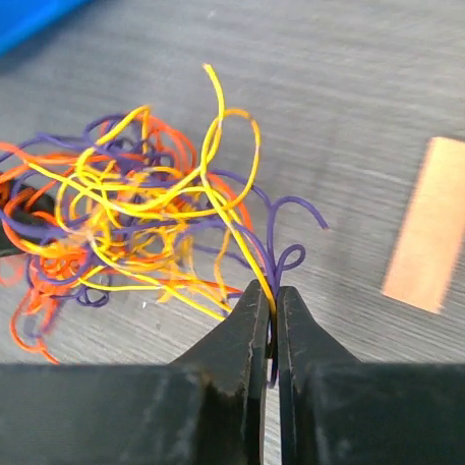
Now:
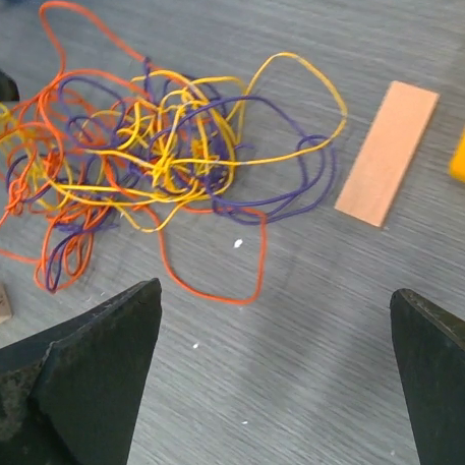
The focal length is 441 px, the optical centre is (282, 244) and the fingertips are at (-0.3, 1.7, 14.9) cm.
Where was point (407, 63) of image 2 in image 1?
[447, 108]
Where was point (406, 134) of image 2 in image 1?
[458, 201]
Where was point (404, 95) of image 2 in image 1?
[451, 154]
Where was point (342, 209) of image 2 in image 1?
[391, 293]
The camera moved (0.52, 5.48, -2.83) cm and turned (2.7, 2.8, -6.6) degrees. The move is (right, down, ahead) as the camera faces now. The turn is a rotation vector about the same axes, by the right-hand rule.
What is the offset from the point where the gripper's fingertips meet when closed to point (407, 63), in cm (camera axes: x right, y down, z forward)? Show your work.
In image 1: (447, 108)
Lens distortion: small
Without the rotation = (447, 108) rotated by (-2.7, -2.8, 6.6) degrees = (434, 151)
Shift in y = 151 − 63 = 88 px
Pixels from centre = 151 − 244 = -93 px
Depth = (focal length × move down − pixels from centre × move ahead) / shift = (441 × 5.48 − (-93) × (-2.83)) / 88 = (2416.68 − 263.19) / 88 = 2153.49 / 88 = 24.5 cm
Right of the camera = (x − centre x) × depth / focal length = (407 − 282) × 24.5 / 441 = 6.9 cm
Down from the camera = (y − centre y) × depth / focal length = (63 − 244) × 24.5 / 441 = -10.1 cm
From the fingertips = (right, down, depth) − fingertips = (6.9, -10.1, 24.5) − (-0.3, 1.7, 14.9) = (7.2, -11.8, 9.6) cm
Between the fingers? no
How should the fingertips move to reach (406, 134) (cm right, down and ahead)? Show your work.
In image 1: (458, 201)
Lens distortion: small
Without the rotation = (458, 201) rotated by (-2.7, -2.8, 6.6) degrees = (436, 241)
Shift in y = 241 − 134 = 107 px
Pixels from centre = 241 − 244 = -3 px
Depth = (focal length × move down − pixels from centre × move ahead) / shift = (441 × 5.48 − (-3) × (-2.83)) / 107 = (2416.68 − 8.49) / 107 = 2408.19 / 107 = 22.5 cm
Right of the camera = (x − centre x) × depth / focal length = (406 − 282) × 22.5 / 441 = 6.3 cm
Down from the camera = (y − centre y) × depth / focal length = (134 − 244) × 22.5 / 441 = -5.6 cm
From the fingertips = (right, down, depth) − fingertips = (6.3, -5.6, 22.5) − (-0.3, 1.7, 14.9) = (6.6, -7.3, 7.6) cm
Between the fingers? no
